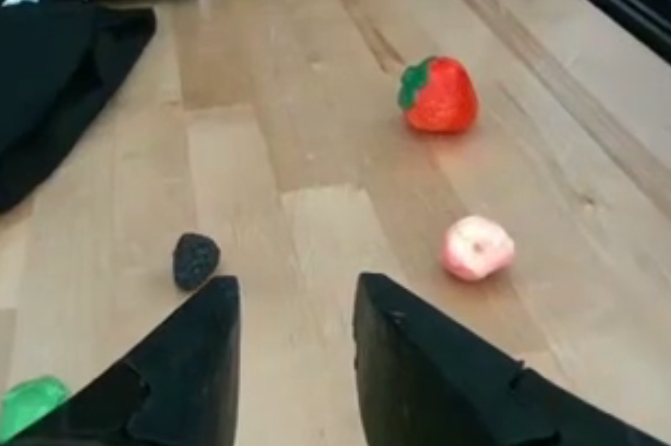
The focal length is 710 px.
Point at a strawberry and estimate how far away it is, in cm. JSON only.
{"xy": [436, 81], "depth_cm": 40.9}
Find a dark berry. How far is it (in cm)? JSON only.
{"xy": [197, 252], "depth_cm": 34.2}
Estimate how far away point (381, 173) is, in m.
0.405
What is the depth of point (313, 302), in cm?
33.3
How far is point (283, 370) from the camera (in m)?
0.303
